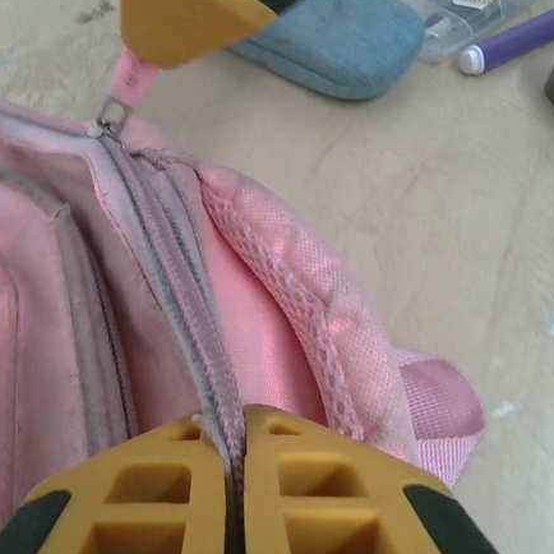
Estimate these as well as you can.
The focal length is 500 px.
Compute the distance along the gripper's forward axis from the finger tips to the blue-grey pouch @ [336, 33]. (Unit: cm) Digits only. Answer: 20.3
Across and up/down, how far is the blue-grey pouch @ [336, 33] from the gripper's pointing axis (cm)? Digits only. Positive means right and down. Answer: (5.2, -5.9)
